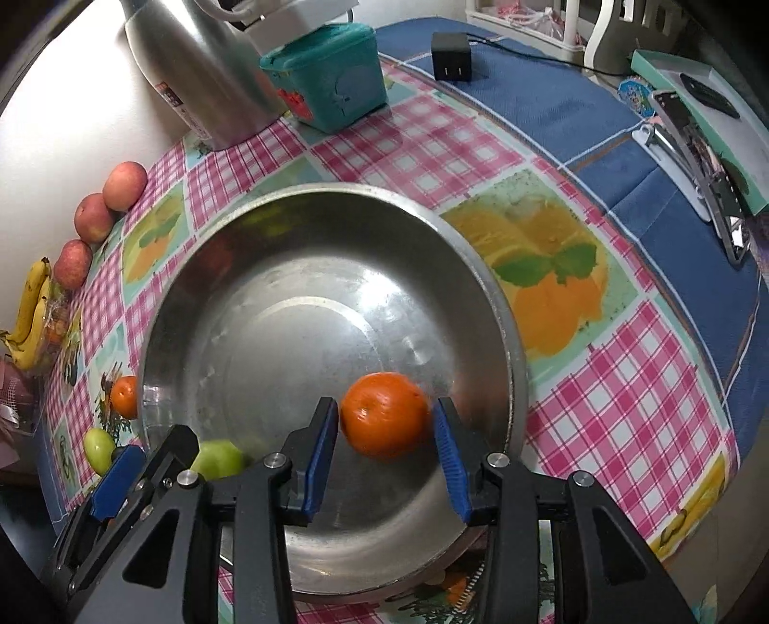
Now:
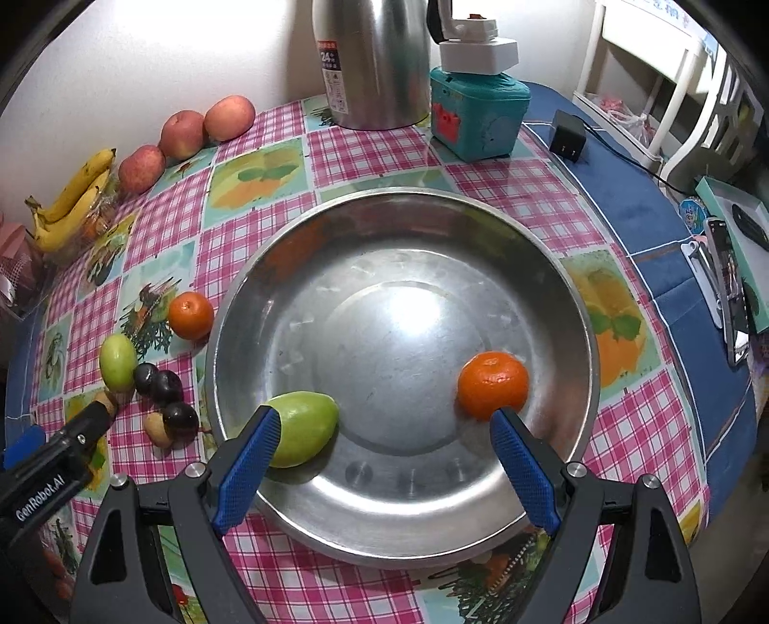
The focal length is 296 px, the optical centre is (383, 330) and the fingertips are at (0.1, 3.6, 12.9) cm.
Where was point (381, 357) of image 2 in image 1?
[278, 392]
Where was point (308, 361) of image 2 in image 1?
[221, 413]
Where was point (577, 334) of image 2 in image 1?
[480, 304]
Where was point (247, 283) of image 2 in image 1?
[150, 357]
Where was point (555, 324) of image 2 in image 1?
[453, 299]
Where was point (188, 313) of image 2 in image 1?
[124, 398]
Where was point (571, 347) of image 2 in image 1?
[477, 322]
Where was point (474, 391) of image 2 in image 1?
[352, 430]
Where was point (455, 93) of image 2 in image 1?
[282, 72]
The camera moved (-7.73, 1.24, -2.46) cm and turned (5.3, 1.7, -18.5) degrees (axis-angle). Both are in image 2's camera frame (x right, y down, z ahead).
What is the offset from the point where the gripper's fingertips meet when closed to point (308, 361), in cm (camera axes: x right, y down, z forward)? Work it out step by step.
Match in image 1: (221, 413)
Lens distortion: too large to triangulate
Depth ≈ 18.4 cm
Right of the camera ≈ -4.8 cm
Down from the camera ≈ 2.0 cm
From the fingertips = (right, down, depth) − fingertips = (-4.8, 2.0, 18.4) − (0.1, 3.6, 12.9) = (-4.9, -1.6, 5.5) cm
Would closing now pinch that exact spot? no
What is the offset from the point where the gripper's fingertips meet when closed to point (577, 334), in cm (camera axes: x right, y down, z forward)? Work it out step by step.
Match in image 1: (480, 304)
Lens distortion: too large to triangulate
Depth ≈ 15.0 cm
Right of the camera ≈ 11.7 cm
Down from the camera ≈ 0.3 cm
From the fingertips = (right, down, depth) − fingertips = (11.7, 0.3, 15.0) − (0.1, 3.6, 12.9) = (11.6, -3.3, 2.1) cm
Would closing now pinch that exact spot? no
